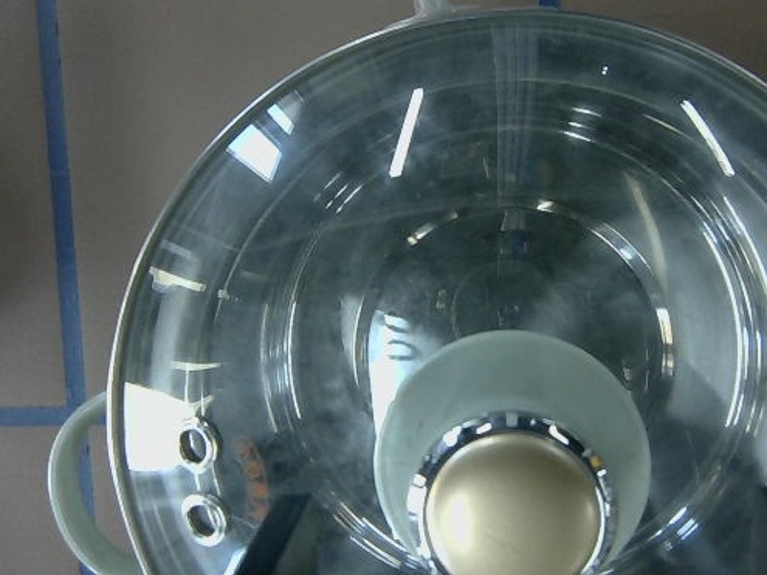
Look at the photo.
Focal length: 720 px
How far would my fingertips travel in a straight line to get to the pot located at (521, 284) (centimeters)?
13.5 cm
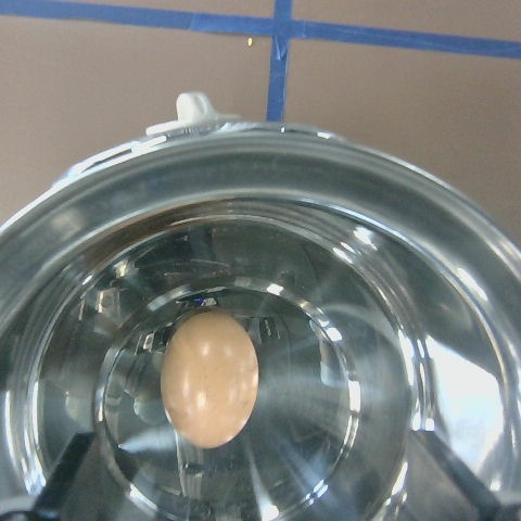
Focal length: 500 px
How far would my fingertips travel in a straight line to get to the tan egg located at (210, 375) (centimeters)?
5.1 cm
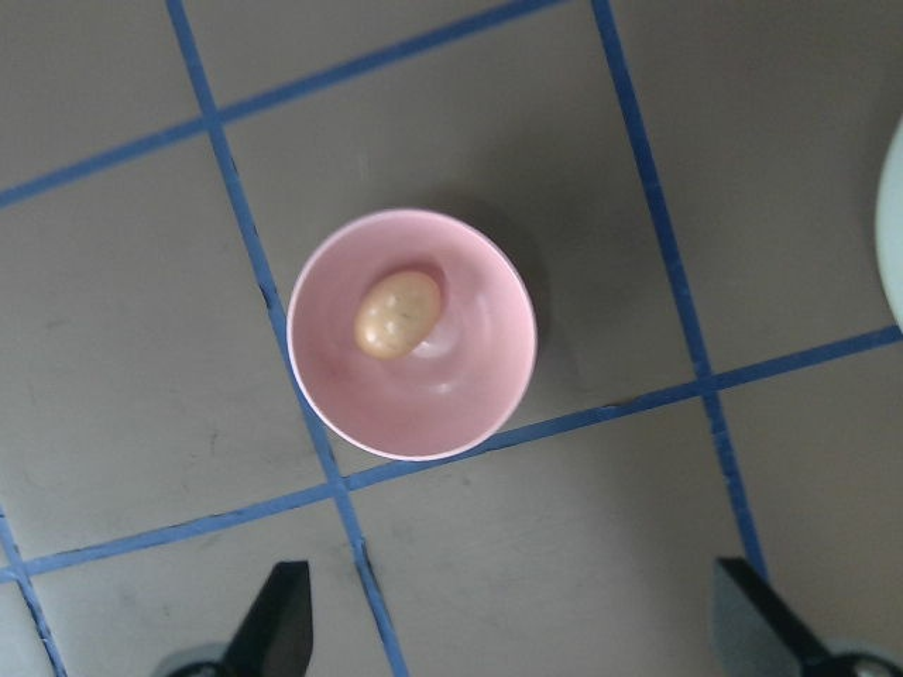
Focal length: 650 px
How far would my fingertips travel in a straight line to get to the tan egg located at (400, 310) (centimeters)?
23.5 cm
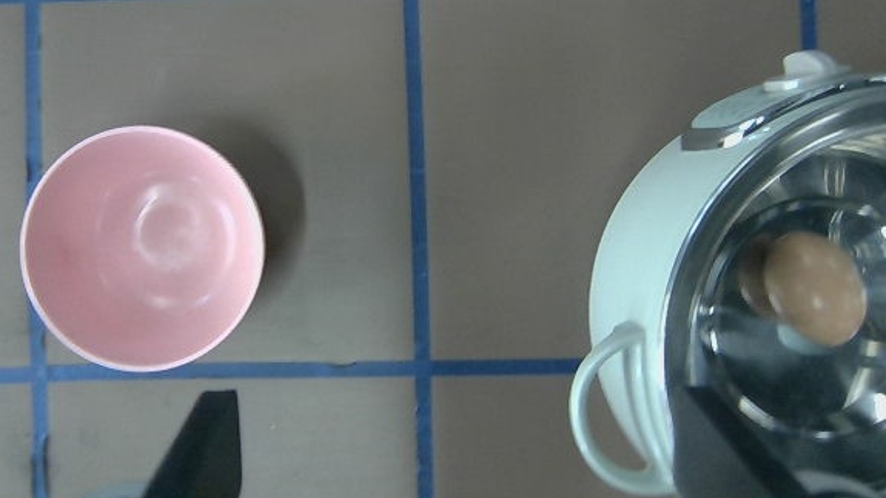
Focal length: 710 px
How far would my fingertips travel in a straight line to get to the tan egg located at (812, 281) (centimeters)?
27.6 cm
